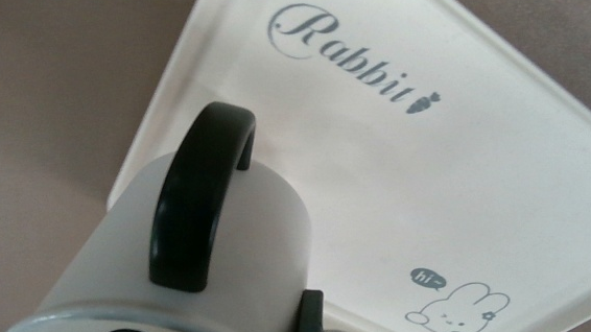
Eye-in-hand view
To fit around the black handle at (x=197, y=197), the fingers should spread 0.6 in.
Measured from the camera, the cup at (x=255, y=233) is 5.4 in away.
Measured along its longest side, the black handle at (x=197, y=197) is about 2.3 in.
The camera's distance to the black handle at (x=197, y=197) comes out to 4.1 in.
